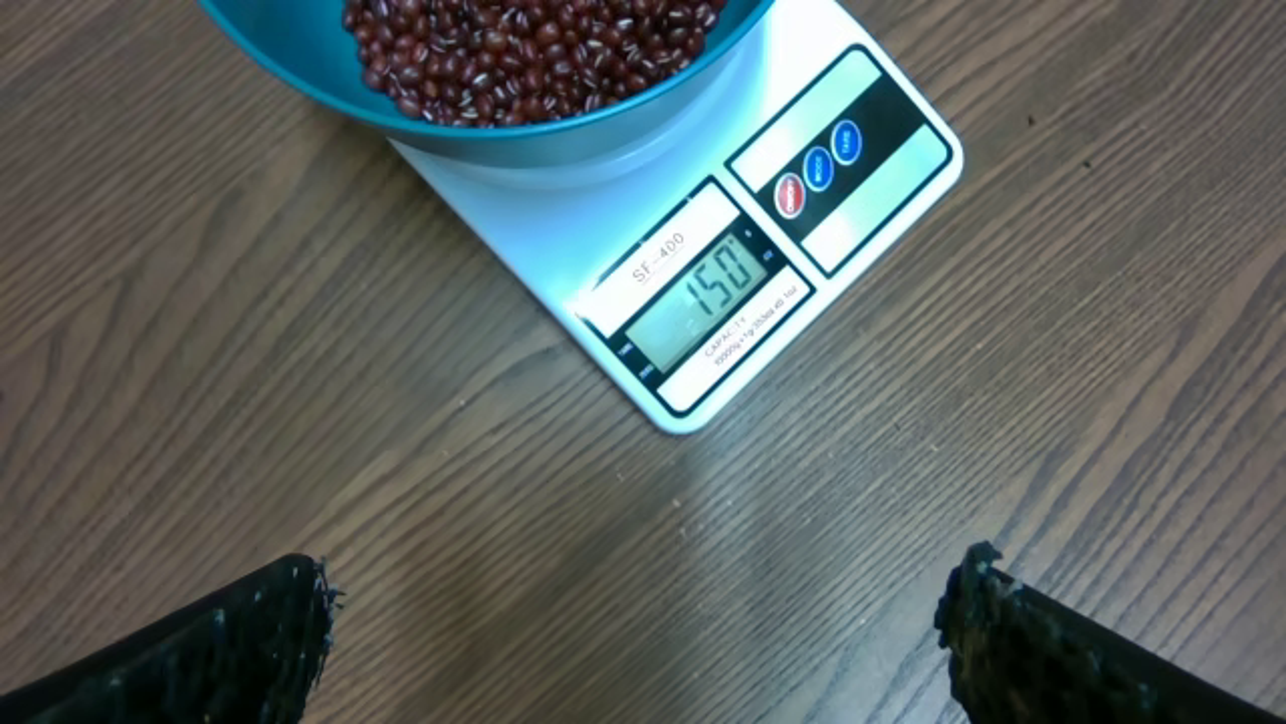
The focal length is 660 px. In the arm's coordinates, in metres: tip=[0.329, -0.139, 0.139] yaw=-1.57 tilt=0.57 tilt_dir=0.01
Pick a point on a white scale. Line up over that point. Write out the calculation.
White scale: at (686, 244)
Where the gripper would land: (645, 500)
Gap right in the image ≈ 0.013 m
Gap up in the image ≈ 0.090 m
Image right, in the arm's axes = (cos(yaw), sin(yaw)) = (cos(-1.57), sin(-1.57)) = (0.001, -1.000)
Image up, in the arm's axes = (-sin(yaw), cos(yaw)) = (1.000, 0.001)
Move = gap right × image right + gap up × image up = 0.013 × (0.001, -1.000) + 0.090 × (1.000, 0.001) = (0.090, -0.013) m
New position = tip + move = (0.329, -0.139) + (0.090, -0.013) = (0.419, -0.152) m
Distance to move = √(0.090² + (-0.013)²) = 0.091 m
Already lined up (within 0.02 m)? 0.091 ≥ 0.02, so no
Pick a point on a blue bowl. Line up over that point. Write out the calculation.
Blue bowl: at (288, 31)
Where the gripper would land: (645, 500)
Gap right in the image ≈ -0.101 m
Gap up in the image ≈ 0.135 m
Image right, in the arm's axes = (cos(yaw), sin(yaw)) = (cos(-1.57), sin(-1.57)) = (0.001, -1.000)
Image up, in the arm's axes = (-sin(yaw), cos(yaw)) = (1.000, 0.001)
Move = gap right × image right + gap up × image up = -0.101 × (0.001, -1.000) + 0.135 × (1.000, 0.001) = (0.135, 0.101) m
New position = tip + move = (0.329, -0.139) + (0.135, 0.101) = (0.464, -0.038) m
Distance to move = √(0.135² + 0.101²) = 0.169 m
Already lined up (within 0.02 m)? 0.169 ≥ 0.02, so no
